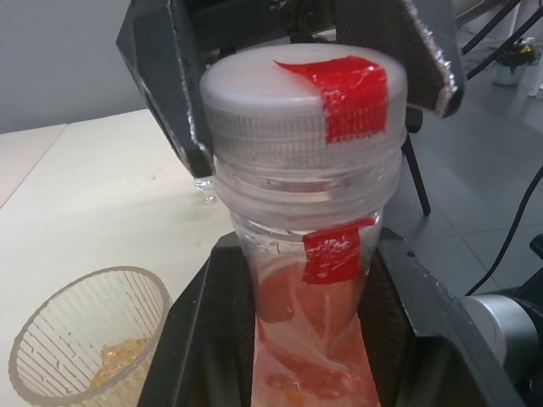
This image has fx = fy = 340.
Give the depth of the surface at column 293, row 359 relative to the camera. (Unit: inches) 3.2 in, roughly.
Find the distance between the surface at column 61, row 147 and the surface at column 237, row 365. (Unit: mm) Close to 584 mm.
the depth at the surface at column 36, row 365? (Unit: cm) The depth is 15.0 cm.
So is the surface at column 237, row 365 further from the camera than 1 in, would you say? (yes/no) Yes.
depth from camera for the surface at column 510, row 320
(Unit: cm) It's roughly 29.2 cm from the lens.
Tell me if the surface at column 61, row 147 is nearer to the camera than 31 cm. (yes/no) No.
